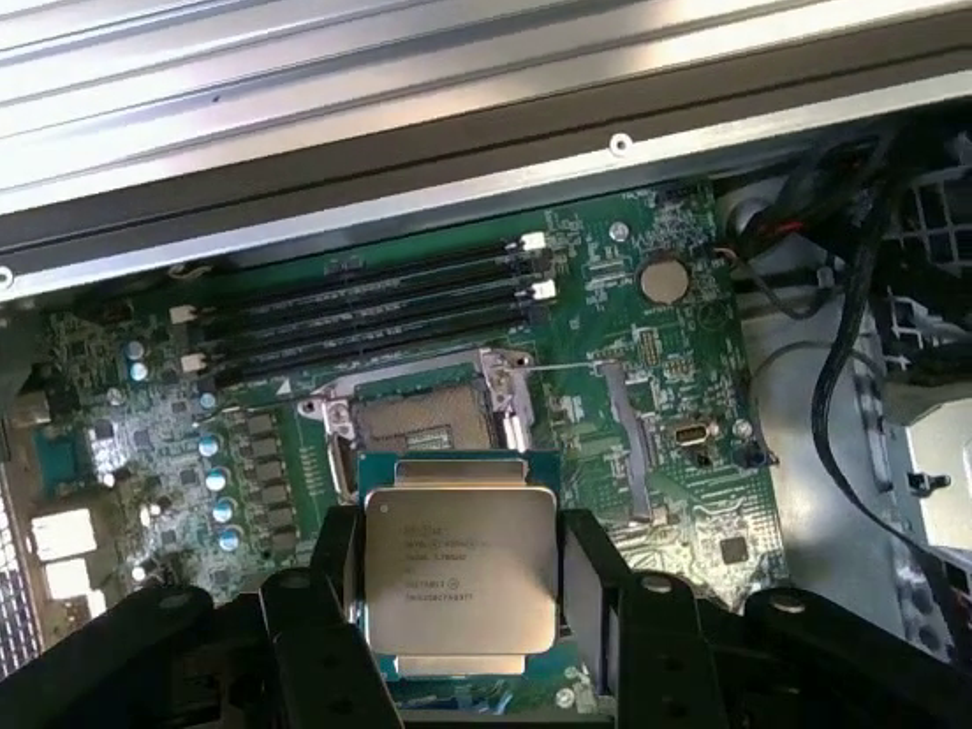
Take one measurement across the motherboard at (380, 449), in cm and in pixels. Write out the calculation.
True span ≈ 28.2 cm
Edges: (110, 495), (746, 388)
Apparent span = √((746 − 110)² + (495 − 388)²) = 645 px
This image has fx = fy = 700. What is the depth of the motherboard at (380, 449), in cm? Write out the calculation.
Depth = focal length × true span ÷ apparent span = 700 × 28.2 ÷ 645 = 30.6 cm
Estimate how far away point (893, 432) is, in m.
0.22
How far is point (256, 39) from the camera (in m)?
0.33
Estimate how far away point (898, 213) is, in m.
0.28
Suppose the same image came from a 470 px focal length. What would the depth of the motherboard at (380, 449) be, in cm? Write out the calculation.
Depth = focal length × true span ÷ apparent span = 470 × 28.2 ÷ 645 = 20.5 cm
